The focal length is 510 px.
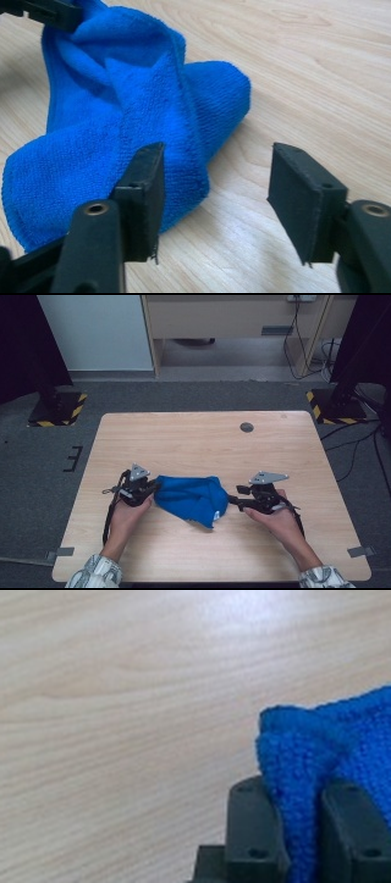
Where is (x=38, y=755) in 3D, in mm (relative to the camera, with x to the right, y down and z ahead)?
(-52, 7, 174)

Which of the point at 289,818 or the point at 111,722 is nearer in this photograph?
the point at 289,818

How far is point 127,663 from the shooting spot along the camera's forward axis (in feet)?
0.658

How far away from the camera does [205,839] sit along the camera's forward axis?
6.00 inches

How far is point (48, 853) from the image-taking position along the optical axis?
0.496ft

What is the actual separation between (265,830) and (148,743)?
9.5cm

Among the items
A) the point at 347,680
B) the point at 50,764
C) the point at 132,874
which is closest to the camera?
the point at 132,874

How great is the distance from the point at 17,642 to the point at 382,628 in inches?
5.80

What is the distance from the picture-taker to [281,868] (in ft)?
0.250

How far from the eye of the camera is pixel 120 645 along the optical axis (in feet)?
0.680

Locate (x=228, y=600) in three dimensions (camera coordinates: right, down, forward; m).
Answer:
(0.015, -0.058, 0.224)

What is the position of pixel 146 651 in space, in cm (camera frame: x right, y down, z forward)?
(-1.9, -3.2, 20.5)

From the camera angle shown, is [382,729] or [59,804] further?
[59,804]

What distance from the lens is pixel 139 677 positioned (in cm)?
19.6

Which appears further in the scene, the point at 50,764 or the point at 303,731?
the point at 50,764

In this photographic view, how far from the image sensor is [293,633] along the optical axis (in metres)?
0.210

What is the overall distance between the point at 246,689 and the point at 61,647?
74 millimetres

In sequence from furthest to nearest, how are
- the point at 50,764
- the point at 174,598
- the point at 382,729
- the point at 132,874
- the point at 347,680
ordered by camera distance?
the point at 174,598 → the point at 347,680 → the point at 50,764 → the point at 132,874 → the point at 382,729

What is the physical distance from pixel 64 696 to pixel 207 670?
0.053 metres

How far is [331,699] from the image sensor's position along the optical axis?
18.7 centimetres

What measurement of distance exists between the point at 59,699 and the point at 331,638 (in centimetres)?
10.9

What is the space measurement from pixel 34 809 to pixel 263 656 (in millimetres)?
102

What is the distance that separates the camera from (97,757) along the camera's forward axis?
0.173 metres
